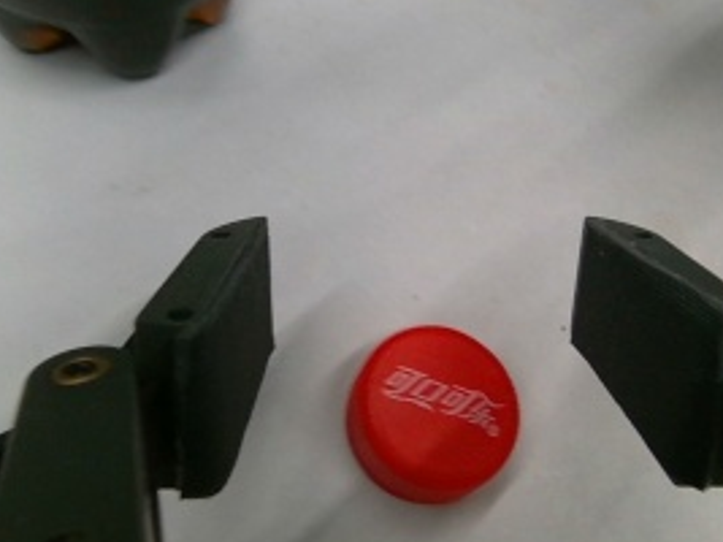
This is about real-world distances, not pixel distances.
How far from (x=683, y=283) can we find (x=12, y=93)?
139mm

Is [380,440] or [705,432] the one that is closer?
[705,432]

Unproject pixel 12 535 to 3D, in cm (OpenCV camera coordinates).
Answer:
(-2.7, 2.0, 4.7)

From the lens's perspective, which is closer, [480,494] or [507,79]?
[480,494]

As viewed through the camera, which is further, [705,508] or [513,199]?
[513,199]

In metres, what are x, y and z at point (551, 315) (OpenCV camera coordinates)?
(0.041, 0.010, 0.126)

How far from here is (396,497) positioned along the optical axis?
10.5 cm

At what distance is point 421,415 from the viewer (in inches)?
4.06

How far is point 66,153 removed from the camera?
0.128 meters

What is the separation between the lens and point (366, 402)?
10.3 cm

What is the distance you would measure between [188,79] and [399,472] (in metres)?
0.102

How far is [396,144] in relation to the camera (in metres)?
0.141

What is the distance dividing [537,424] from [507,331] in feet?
0.064

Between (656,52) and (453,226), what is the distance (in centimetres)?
9.7

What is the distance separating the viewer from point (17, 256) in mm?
116

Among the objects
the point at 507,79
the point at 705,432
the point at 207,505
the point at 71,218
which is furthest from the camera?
the point at 507,79

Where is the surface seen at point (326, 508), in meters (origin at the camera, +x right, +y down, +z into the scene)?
(-0.006, 0.041, 0.103)

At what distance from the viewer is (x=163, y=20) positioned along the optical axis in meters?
0.126

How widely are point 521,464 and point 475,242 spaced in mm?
48

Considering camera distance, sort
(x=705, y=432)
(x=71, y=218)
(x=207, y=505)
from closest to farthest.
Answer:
(x=705, y=432) < (x=207, y=505) < (x=71, y=218)

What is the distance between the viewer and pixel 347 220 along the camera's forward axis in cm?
12.9

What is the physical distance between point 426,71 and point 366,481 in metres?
0.104

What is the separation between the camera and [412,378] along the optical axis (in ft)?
0.348
